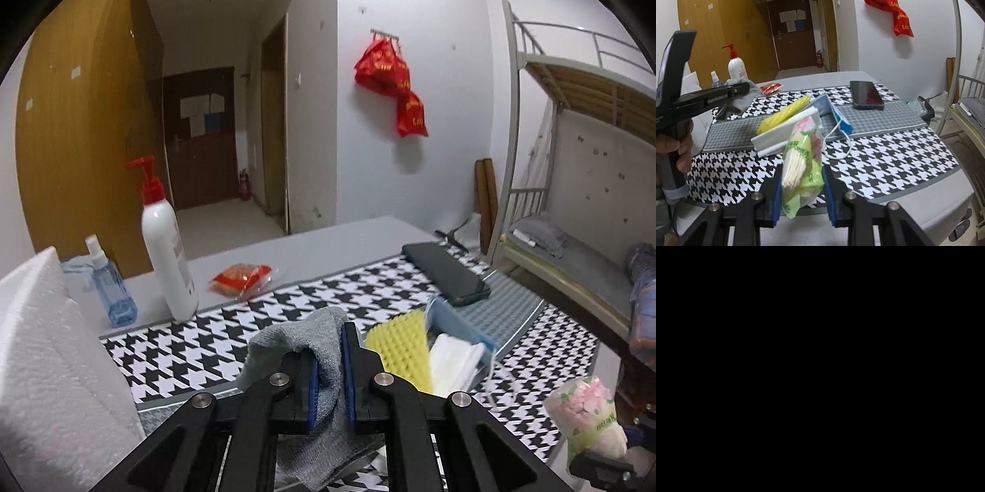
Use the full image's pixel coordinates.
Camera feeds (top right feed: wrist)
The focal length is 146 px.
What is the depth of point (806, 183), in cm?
10.0
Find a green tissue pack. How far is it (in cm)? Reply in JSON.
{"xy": [803, 159], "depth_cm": 10.1}
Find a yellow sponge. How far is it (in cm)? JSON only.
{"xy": [784, 114], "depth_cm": 24.7}
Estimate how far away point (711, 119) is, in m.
0.374
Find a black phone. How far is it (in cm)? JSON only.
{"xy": [867, 94], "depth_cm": 34.8}
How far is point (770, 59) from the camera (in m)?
2.920
